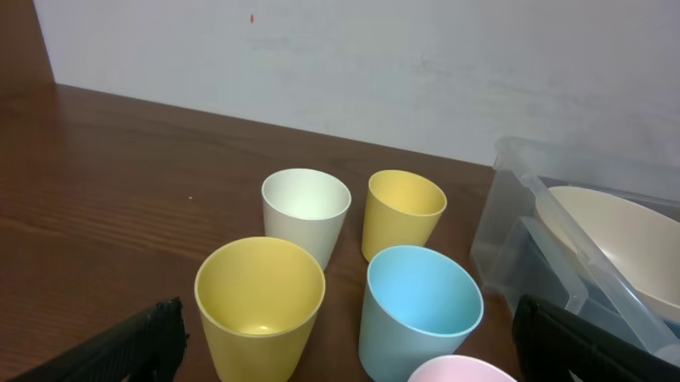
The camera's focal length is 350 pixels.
<question>If an editor dragged the two together until they overlapped, respecting occlusion by depth, which of the pink cup at (452,365) or the yellow cup at (407,200) would get covered?</question>
<answer>The yellow cup</answer>
<question>From the camera's view, to sweep the pink cup at (452,365) away from the gripper, do you sweep to the left?</question>
<answer>No</answer>
<question>A hand reaching in from which edge of the photo is less likely to knock the pink cup at (452,365), right or left?</question>
<answer>Left</answer>
